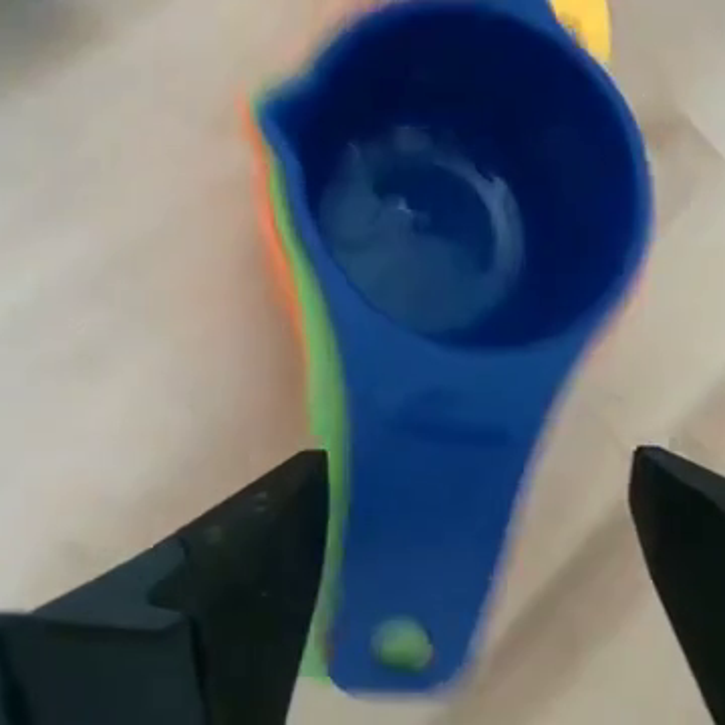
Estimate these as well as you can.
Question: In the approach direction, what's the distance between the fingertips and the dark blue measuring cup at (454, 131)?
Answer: About 7.8 cm

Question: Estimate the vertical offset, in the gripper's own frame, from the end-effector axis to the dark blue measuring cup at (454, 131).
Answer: Up by 5.5 cm

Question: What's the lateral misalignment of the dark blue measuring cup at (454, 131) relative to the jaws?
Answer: Left by 0.1 cm

